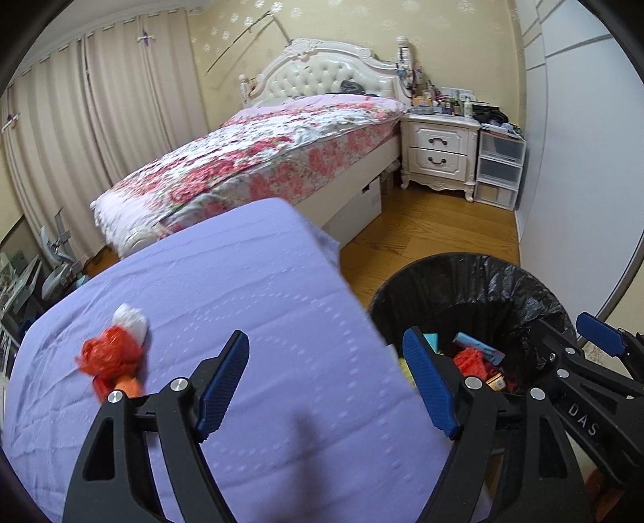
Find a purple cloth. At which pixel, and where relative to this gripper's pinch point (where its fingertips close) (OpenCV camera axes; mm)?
[262,290], offset (-57, -17, 87)

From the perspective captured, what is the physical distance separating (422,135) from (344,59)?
1.018 meters

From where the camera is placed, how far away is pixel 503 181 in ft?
4.166

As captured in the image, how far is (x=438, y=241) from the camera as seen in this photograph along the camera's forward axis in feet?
4.012

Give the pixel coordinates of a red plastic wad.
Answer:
(111,356)

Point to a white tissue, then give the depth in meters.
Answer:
(131, 320), 0.178 meters

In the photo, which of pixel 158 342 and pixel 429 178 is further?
pixel 429 178

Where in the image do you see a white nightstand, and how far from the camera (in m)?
(439, 153), 1.374 m

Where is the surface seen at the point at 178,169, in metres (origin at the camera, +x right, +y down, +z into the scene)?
(-0.558, -0.382, 0.762)

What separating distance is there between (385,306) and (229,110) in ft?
11.023

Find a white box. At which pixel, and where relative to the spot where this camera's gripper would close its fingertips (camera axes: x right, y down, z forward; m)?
(362,201), offset (0.200, -0.404, 1.151)

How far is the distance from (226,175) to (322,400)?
0.632 metres

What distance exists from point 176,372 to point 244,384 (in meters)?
0.067

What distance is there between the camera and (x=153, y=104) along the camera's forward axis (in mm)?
1773

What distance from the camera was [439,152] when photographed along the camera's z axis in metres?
1.368

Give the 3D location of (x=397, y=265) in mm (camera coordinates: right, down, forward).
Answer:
(343, -25, 1141)

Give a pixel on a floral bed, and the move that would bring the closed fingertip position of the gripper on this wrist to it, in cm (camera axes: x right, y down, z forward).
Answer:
(282, 153), offset (-13.9, -41.2, 59.5)

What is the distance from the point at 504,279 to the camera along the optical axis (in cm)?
28.5

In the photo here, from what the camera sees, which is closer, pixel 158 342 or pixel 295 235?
pixel 158 342

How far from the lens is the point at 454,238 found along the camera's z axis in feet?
4.008

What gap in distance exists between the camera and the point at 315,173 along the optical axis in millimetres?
879

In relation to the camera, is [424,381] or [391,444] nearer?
[424,381]

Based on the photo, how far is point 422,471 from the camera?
0.304 feet
